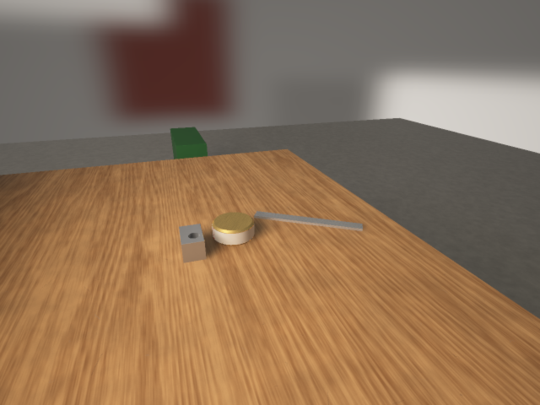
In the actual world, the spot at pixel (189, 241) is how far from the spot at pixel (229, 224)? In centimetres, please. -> 9.4 cm
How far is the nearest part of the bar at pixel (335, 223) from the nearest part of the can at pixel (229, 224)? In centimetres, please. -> 4.5 cm
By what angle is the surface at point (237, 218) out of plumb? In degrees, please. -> 90 deg
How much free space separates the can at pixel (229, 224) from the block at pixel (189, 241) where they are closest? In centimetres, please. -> 2.3 cm
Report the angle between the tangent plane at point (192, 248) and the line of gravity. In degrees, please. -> 0 deg
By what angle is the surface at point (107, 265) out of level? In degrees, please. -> 0 deg
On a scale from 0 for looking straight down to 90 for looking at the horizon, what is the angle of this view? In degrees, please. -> 65 deg
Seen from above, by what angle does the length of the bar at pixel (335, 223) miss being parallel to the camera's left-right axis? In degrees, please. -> 14 deg
